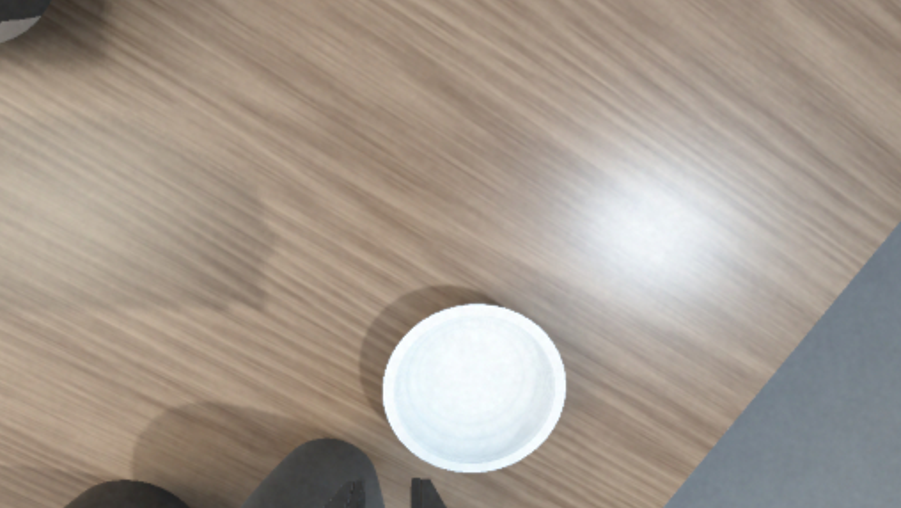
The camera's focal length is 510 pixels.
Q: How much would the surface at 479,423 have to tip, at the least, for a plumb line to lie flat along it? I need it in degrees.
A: 48
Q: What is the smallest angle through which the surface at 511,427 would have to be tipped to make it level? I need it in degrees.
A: 51
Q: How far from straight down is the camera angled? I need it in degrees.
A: 11
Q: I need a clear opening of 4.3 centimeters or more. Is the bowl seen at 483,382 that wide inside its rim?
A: yep
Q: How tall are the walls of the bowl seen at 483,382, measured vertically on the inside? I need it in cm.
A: 2.1
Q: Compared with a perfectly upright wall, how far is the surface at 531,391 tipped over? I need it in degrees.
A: 42
